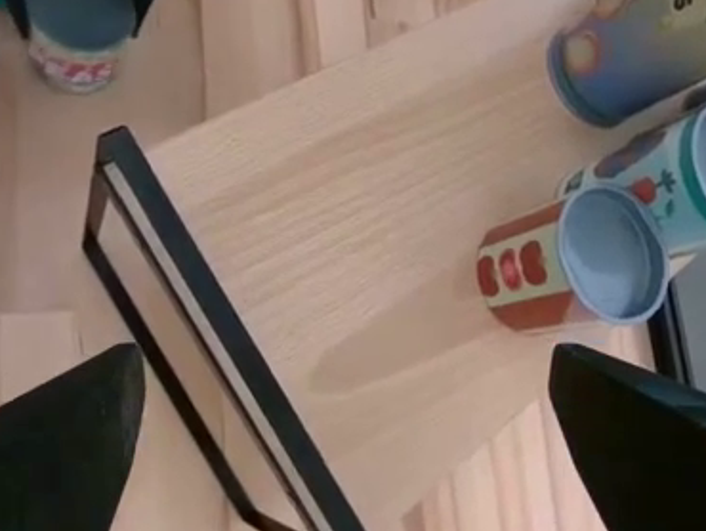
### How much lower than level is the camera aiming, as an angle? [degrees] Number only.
62

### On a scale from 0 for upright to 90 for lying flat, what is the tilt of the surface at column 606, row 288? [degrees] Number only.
82

